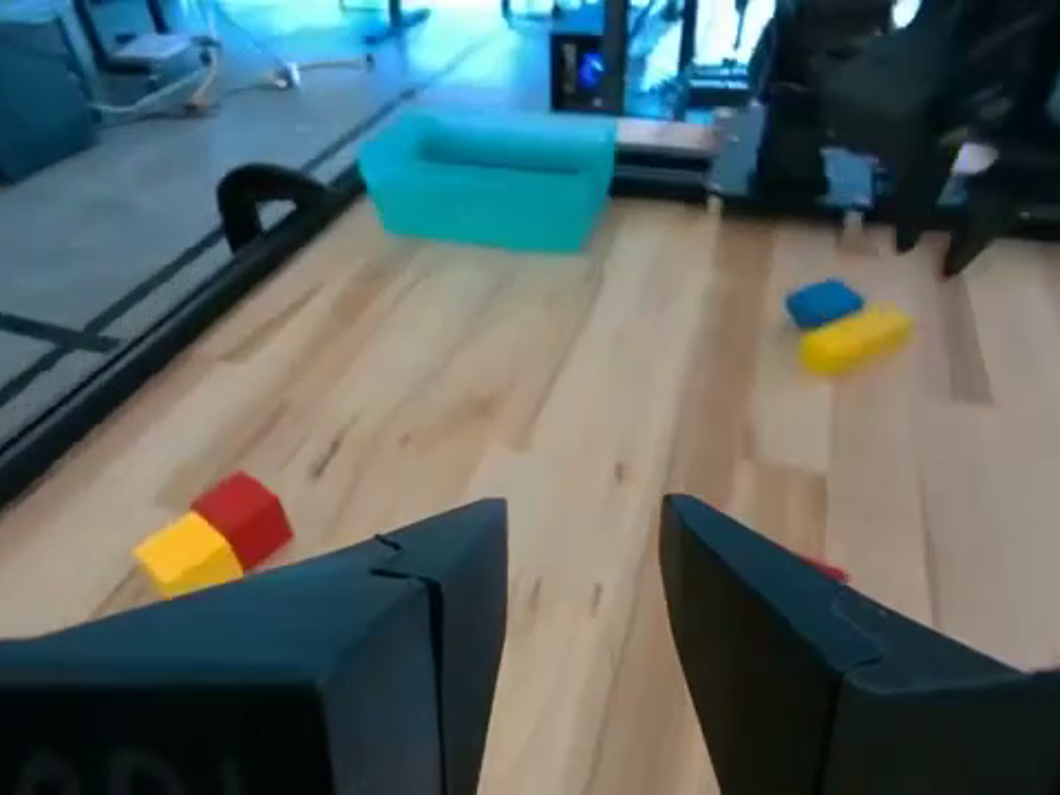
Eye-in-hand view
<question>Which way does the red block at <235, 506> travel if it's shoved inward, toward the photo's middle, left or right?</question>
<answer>right</answer>
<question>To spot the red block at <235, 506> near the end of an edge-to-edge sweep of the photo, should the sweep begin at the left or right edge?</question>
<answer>right</answer>
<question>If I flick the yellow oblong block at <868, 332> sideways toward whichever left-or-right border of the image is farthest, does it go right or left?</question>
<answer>left</answer>
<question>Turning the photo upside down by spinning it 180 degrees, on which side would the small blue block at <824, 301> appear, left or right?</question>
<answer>left</answer>
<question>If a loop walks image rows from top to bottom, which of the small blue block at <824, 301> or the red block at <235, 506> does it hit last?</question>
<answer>the red block</answer>
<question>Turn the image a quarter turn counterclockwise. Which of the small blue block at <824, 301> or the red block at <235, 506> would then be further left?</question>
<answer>the small blue block</answer>
